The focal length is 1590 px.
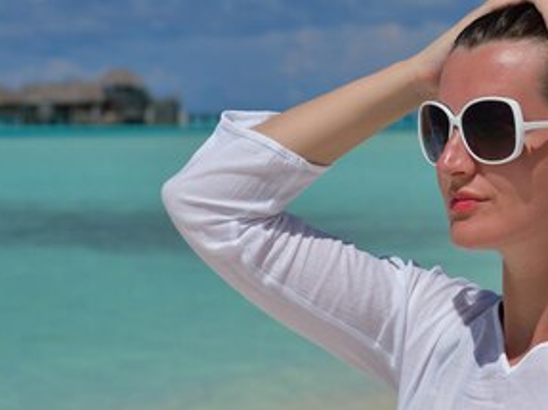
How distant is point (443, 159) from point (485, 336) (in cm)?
23

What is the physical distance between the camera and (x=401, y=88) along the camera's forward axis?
2.15 m

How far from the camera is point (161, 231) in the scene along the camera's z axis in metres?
22.6

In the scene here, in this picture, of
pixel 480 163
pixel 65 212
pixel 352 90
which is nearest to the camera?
pixel 480 163

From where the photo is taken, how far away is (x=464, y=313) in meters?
2.01

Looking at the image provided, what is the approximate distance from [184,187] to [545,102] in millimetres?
607

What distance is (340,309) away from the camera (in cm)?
217

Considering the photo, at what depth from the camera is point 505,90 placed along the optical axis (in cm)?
186

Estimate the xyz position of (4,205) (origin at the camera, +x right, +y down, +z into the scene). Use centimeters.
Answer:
(-509, -1, 3037)

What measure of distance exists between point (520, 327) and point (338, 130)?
0.44 metres

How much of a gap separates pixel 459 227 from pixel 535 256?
0.10 m

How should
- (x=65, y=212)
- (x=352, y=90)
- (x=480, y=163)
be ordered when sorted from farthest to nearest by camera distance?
(x=65, y=212), (x=352, y=90), (x=480, y=163)

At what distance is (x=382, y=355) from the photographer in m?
2.17

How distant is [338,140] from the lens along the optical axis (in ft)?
7.30

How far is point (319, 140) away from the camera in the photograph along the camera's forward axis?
7.31ft

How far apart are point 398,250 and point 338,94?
51.3 feet

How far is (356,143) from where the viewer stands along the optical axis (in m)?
2.19

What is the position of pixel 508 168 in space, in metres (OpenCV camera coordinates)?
(0.28, -0.04, 1.86)

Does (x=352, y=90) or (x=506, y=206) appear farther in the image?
(x=352, y=90)

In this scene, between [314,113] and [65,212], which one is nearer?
[314,113]

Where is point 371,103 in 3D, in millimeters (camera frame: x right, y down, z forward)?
(135, -140, 2193)

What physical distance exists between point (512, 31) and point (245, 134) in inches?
20.2
